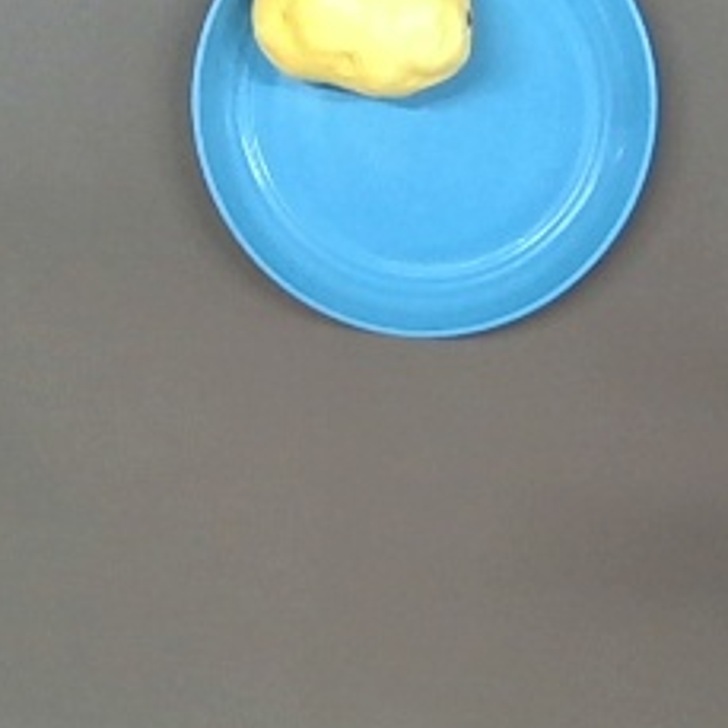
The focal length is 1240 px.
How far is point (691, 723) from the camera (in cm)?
60.8
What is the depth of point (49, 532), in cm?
59.6
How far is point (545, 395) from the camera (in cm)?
57.8
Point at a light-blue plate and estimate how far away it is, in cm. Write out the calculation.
Position in the image: (440, 211)
Endpoints: (195, 101), (656, 101)
Size in pixels = 656 − 195 = 461 px
Real size ≈ 20.0 cm
Depth = focal length × real size / size in pixels = 1240 × 20.0 / 461 = 53.8 cm
